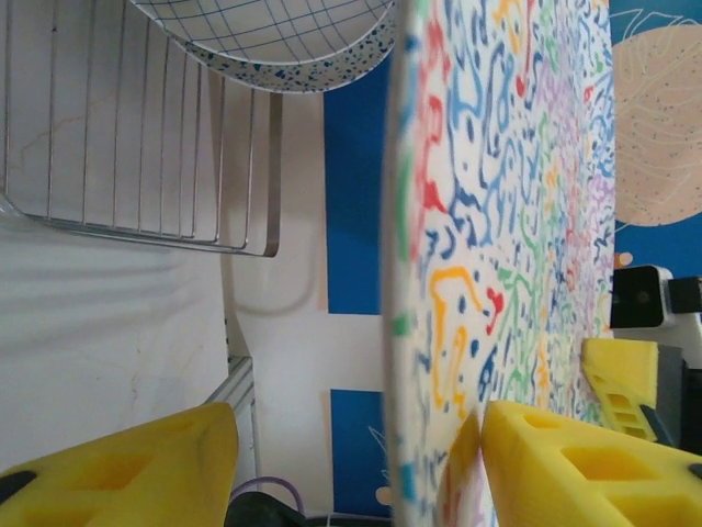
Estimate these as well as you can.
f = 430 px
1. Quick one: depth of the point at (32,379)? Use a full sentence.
From the lens, the point at (32,379) is about 285 millimetres away.
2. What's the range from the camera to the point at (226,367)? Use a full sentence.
The camera's distance to the point at (226,367) comes out to 588 millimetres.
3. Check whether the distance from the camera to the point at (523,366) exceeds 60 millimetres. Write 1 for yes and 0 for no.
1
